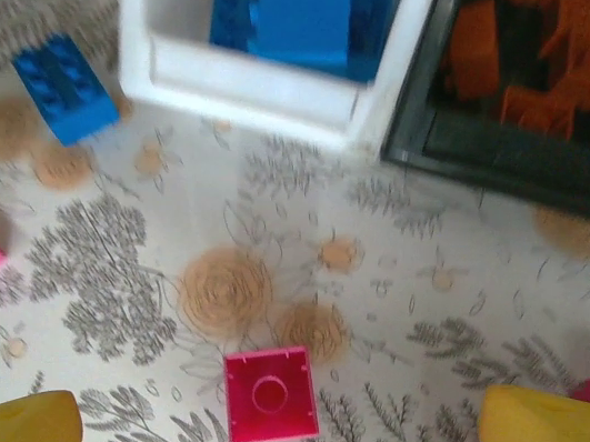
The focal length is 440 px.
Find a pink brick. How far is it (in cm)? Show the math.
Position in the image: (268, 383)
Endpoints: (266, 350), (274, 439)
Apparent size = √((274 − 266)² + (439 − 350)²) = 89 px
Real size ≈ 3.1 cm
Distance = focal length × real size / apparent size = 440 × 3.1 / 89 = 15.3 cm
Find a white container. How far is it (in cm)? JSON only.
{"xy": [169, 64], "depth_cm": 18.8}
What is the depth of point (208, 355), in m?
0.184
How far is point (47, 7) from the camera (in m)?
0.253
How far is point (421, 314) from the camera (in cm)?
19.1
